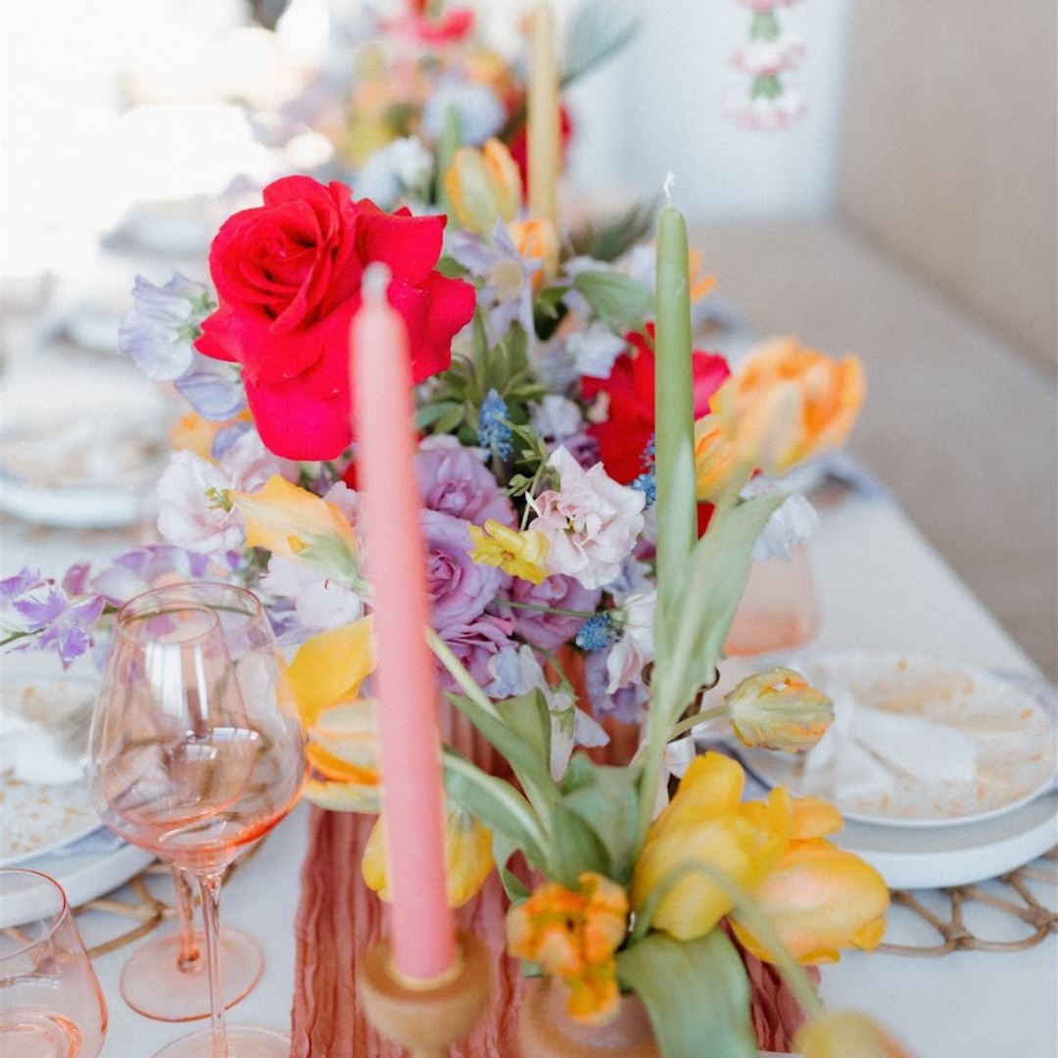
To pick up the red rose near (318, 304), how wide is it across? -> My estimate is 118 mm.
Tell me the actual length of the pink taper candle near (404, 640). -> I make the pink taper candle near (404, 640) about 250 mm.
